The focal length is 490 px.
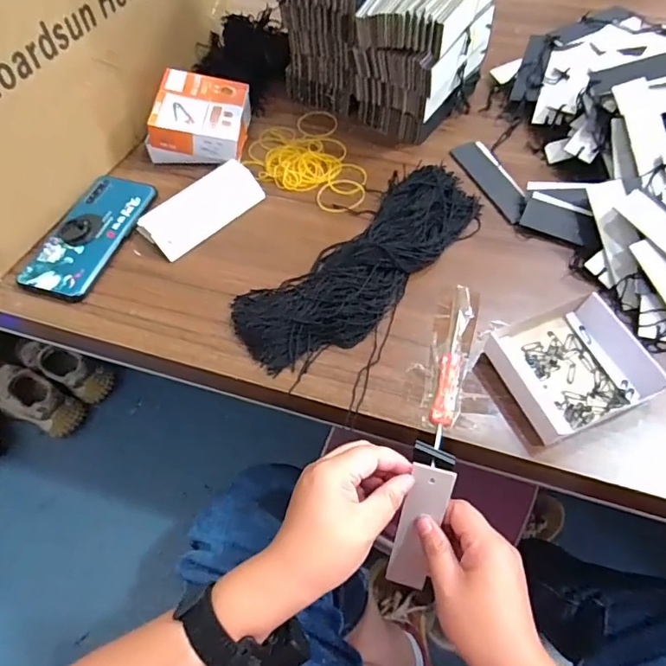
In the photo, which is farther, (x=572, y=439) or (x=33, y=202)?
(x=33, y=202)

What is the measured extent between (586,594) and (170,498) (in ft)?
2.76

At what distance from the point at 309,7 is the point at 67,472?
109.6 cm

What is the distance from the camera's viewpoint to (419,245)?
47.4cm

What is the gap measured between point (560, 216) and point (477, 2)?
23.1 cm

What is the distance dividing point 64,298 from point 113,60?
0.26m

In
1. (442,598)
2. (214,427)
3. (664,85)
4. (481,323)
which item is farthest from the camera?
(214,427)

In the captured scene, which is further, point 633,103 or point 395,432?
point 633,103

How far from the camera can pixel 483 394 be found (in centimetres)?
40.8

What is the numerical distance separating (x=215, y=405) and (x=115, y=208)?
67.6 centimetres

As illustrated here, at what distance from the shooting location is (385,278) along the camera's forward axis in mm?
453

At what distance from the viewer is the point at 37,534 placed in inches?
43.54

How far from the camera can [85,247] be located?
19.51 inches

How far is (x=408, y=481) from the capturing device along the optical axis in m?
0.37

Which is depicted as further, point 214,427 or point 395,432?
point 214,427

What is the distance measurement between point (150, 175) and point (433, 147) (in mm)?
329

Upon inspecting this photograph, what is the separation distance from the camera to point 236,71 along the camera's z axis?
64.8cm

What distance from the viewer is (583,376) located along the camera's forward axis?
417 mm

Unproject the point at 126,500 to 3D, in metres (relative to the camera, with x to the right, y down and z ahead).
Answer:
(-0.468, 0.380, 1.118)

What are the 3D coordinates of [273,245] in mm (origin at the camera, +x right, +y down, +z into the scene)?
(-61, -90, 506)

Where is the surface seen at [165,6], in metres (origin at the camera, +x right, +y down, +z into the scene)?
(-0.188, -0.366, 0.553)

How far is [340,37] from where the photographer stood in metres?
0.53

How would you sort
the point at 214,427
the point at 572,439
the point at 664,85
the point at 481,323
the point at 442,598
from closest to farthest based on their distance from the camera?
the point at 442,598, the point at 572,439, the point at 481,323, the point at 664,85, the point at 214,427
